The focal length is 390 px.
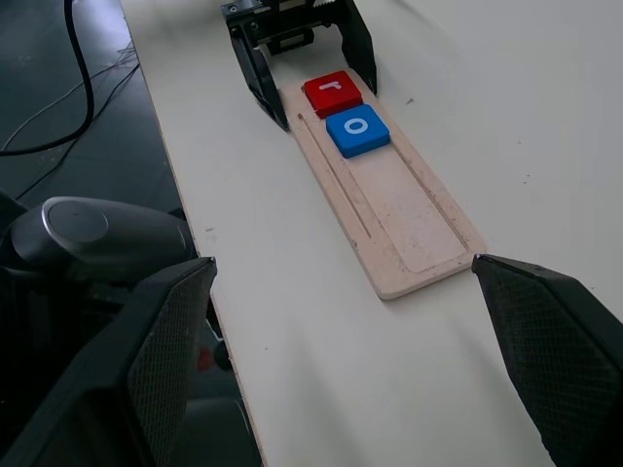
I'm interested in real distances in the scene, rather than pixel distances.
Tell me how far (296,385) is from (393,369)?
0.043 m

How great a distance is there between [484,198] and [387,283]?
0.071 metres

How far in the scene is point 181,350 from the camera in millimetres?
77

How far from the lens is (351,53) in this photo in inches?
10.20

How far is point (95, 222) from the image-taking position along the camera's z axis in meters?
0.377

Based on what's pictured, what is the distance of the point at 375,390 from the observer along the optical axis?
0.162 metres

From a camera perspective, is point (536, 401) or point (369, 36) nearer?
point (536, 401)

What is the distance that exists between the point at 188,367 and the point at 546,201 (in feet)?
0.635

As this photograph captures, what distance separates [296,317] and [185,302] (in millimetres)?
105

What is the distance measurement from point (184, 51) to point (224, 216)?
0.521ft

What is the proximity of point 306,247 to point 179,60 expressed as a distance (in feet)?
0.615

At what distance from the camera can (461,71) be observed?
0.802 ft

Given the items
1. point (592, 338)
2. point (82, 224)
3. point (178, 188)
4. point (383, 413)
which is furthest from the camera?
point (82, 224)

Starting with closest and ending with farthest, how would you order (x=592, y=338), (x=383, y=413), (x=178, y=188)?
(x=592, y=338)
(x=383, y=413)
(x=178, y=188)

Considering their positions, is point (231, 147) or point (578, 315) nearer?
point (578, 315)

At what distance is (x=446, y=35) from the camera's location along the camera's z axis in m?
0.263

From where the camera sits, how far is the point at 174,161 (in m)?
0.237

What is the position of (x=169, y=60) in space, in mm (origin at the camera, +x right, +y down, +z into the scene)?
(-102, -130, 286)

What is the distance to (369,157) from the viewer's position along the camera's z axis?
22.3cm

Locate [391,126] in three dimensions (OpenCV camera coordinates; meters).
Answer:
(0.051, -0.064, 0.228)

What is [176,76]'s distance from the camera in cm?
27.6

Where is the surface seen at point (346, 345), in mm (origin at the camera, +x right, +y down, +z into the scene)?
(18, 51, 173)
